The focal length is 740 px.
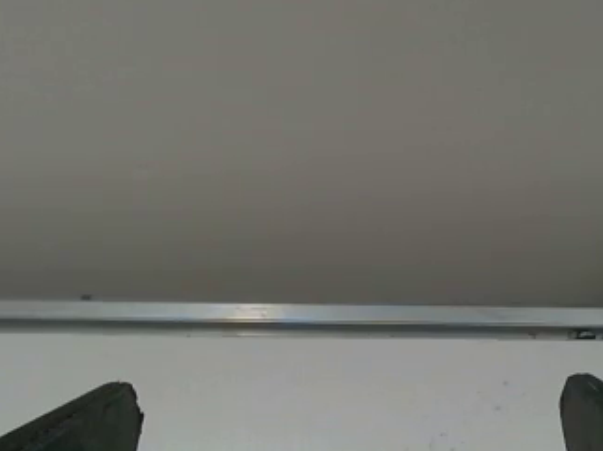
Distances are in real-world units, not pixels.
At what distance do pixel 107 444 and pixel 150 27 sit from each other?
17.7 cm

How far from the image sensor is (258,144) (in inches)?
12.31

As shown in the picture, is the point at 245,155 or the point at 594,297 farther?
the point at 594,297

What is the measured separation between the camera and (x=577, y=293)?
1.209 feet

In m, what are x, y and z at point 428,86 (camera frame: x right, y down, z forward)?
(0.048, -0.052, 0.280)

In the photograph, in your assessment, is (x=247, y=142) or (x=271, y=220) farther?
(x=271, y=220)

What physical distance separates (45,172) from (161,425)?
12.4 centimetres

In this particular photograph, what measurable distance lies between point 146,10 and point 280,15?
0.05 m

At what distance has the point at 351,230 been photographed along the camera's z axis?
0.35 m

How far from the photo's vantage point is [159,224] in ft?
1.18

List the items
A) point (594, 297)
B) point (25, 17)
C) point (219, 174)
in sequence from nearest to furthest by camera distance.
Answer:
point (25, 17), point (219, 174), point (594, 297)

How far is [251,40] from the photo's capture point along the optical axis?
271 millimetres

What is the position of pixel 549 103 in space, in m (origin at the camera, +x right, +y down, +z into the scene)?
(0.096, -0.047, 0.281)

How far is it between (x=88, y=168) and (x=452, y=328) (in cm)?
17.3

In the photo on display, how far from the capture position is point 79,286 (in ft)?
1.31

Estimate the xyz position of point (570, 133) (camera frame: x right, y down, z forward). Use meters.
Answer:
(0.108, -0.037, 0.292)

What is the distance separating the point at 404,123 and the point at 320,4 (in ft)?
0.20

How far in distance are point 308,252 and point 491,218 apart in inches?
3.55

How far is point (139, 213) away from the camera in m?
0.35

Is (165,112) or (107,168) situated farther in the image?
(107,168)

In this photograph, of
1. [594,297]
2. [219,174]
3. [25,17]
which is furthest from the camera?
[594,297]

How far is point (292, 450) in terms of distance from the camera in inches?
11.00

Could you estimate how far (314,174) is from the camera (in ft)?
1.06
